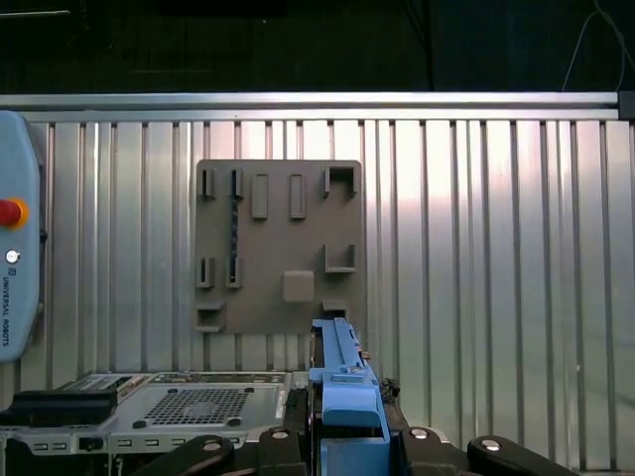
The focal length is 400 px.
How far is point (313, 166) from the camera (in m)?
0.49
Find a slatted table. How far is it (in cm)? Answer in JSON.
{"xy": [496, 248], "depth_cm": 50.2}
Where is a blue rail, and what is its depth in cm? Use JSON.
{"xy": [342, 382], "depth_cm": 14.4}
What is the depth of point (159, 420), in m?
0.34
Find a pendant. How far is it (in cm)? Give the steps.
Position in the image: (16, 269)
Endpoints: (20, 115), (20, 357)
Apparent size = 357 - 115 = 242 px
True size ≈ 28.4 cm
Distance from the camera = focal length * true size / apparent size = 400 * 28.4 / 242 = 46.9 cm
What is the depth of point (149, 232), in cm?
49.5
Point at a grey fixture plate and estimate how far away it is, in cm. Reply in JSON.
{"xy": [278, 248], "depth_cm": 48.9}
